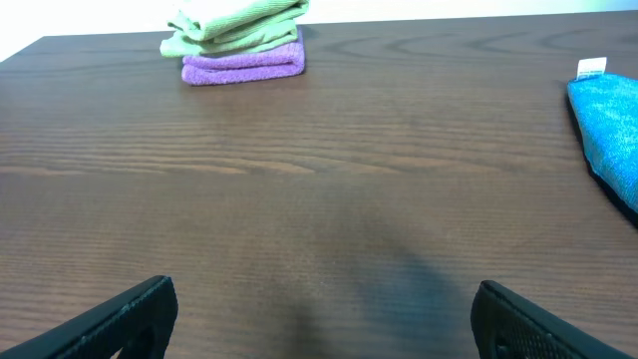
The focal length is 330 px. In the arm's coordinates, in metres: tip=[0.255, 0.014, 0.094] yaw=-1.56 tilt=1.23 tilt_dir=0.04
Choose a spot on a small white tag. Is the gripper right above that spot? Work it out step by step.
Small white tag: pixel (592, 66)
Spot straight below the gripper: below the image
Offset right in the image ~ 0.305 m
Offset up in the image ~ 0.311 m
Image right, in the arm's axes = (cos(yaw), sin(yaw)) = (cos(-1.56), sin(-1.56)) = (0.011, -1.000)
Image up, in the arm's axes = (-sin(yaw), cos(yaw)) = (1.000, 0.011)
Move = offset right * image right + offset up * image up = 0.305 * (0.011, -1.000) + 0.311 * (1.000, 0.011) = (0.314, -0.302) m
New position = tip + move = (0.255, 0.014) + (0.314, -0.302) = (0.569, -0.288) m
Distance to move = sqrt(0.314**2 + (-0.302)**2) = 0.436 m
Lined up (within 0.02 m)? 0.436 >= 0.02, so no
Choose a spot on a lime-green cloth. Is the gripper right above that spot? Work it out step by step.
Lime-green cloth: pixel (206, 21)
Spot straight below the gripper: below the image
Offset right in the image ~ -0.131 m
Offset up in the image ~ 0.333 m
Image right, in the arm's axes = (cos(yaw), sin(yaw)) = (cos(-1.56), sin(-1.56)) = (0.011, -1.000)
Image up, in the arm's axes = (-sin(yaw), cos(yaw)) = (1.000, 0.011)
Move = offset right * image right + offset up * image up = -0.131 * (0.011, -1.000) + 0.333 * (1.000, 0.011) = (0.332, 0.135) m
New position = tip + move = (0.255, 0.014) + (0.332, 0.135) = (0.587, 0.149) m
Distance to move = sqrt(0.332**2 + 0.135**2) = 0.358 m
Lined up (within 0.02 m)? 0.358 >= 0.02, so no
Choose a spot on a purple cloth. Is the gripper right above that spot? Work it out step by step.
Purple cloth: pixel (277, 63)
Spot straight below the gripper: below the image
Offset right in the image ~ -0.061 m
Offset up in the image ~ 0.344 m
Image right, in the arm's axes = (cos(yaw), sin(yaw)) = (cos(-1.56), sin(-1.56)) = (0.011, -1.000)
Image up, in the arm's axes = (-sin(yaw), cos(yaw)) = (1.000, 0.011)
Move = offset right * image right + offset up * image up = -0.061 * (0.011, -1.000) + 0.344 * (1.000, 0.011) = (0.343, 0.065) m
New position = tip + move = (0.255, 0.014) + (0.343, 0.065) = (0.598, 0.079) m
Distance to move = sqrt(0.343**2 + 0.065**2) = 0.349 m
Lined up (within 0.02 m)? 0.349 >= 0.02, so no
